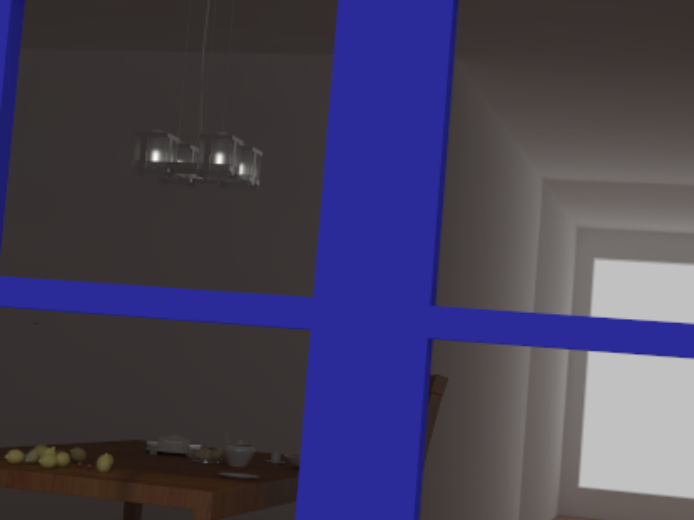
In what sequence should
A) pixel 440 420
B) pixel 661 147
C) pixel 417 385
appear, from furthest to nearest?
pixel 661 147 → pixel 440 420 → pixel 417 385

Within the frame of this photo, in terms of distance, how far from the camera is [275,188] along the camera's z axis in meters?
6.83

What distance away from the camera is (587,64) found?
21.8 feet

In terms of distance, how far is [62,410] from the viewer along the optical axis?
22.9ft

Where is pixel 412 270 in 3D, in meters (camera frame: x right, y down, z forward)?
(0.06, 0.01, 1.42)

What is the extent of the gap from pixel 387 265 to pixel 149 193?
18.5 feet

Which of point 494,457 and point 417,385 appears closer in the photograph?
point 417,385

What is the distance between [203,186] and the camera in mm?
6908

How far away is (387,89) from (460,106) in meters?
5.50

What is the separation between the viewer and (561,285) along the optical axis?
12.0m

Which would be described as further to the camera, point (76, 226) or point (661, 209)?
point (661, 209)

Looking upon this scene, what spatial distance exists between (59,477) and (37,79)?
398cm

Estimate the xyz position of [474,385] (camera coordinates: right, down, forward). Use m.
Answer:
(0.66, 0.66, 7.80)

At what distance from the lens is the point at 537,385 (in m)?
10.8

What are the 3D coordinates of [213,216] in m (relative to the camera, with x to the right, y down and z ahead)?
(-0.62, -0.20, 6.88)

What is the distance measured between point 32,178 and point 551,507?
6.54 m

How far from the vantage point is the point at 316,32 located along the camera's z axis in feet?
21.0

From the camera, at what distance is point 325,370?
1424 millimetres

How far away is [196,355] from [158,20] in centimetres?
155

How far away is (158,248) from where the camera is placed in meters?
6.93

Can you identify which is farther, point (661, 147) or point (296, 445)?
point (661, 147)

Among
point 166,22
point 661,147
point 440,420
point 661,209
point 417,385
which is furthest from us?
point 661,209

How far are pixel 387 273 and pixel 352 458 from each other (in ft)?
0.59
